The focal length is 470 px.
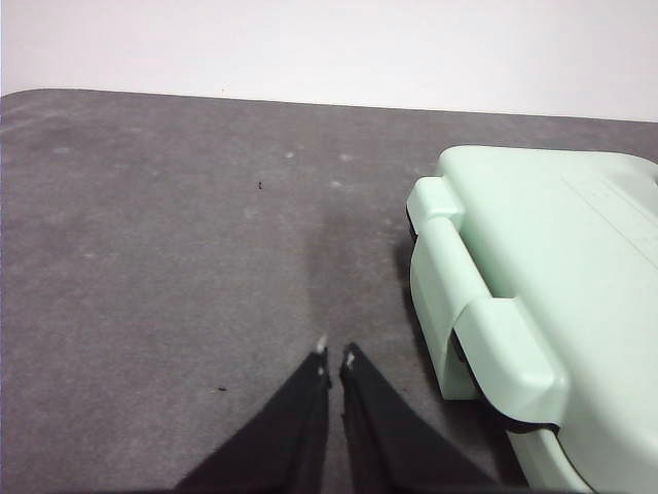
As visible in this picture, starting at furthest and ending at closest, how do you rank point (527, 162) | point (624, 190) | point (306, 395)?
point (527, 162), point (624, 190), point (306, 395)

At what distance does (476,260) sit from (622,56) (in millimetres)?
624

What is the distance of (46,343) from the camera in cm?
26.9

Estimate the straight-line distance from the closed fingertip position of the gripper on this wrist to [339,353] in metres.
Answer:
0.16

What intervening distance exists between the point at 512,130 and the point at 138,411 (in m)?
0.60

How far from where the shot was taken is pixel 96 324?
11.15 inches

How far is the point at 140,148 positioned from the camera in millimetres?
506

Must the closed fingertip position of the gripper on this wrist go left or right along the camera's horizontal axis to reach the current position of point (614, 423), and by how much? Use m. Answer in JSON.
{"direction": "right", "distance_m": 0.092}

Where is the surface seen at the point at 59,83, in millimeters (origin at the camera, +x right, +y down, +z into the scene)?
(-384, -226, 648)

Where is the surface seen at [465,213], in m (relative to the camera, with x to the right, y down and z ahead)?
(0.076, -0.020, 0.275)

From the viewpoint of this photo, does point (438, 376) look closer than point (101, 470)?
No

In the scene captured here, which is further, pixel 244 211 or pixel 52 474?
pixel 244 211

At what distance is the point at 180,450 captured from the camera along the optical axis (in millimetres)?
221

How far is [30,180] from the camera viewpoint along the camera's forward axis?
0.42 meters

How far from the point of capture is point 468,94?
706mm

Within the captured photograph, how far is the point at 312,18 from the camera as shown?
0.63m

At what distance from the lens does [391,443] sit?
0.249ft

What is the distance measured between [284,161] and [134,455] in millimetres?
352

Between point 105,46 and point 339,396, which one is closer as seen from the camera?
point 339,396

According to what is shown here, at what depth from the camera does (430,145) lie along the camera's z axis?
0.59 m

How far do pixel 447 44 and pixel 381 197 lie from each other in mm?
331

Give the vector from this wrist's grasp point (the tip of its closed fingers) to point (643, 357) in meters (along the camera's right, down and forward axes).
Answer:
(0.113, 0.011, 0.051)

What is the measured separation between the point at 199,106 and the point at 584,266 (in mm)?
561

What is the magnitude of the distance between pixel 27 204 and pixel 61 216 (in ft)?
0.12

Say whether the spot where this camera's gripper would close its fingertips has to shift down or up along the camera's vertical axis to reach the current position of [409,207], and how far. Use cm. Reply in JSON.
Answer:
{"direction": "up", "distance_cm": 5.7}

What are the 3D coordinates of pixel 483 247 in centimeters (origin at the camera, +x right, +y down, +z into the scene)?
(7.8, 0.0, 25.0)

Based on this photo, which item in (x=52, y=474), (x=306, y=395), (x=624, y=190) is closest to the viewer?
(x=306, y=395)
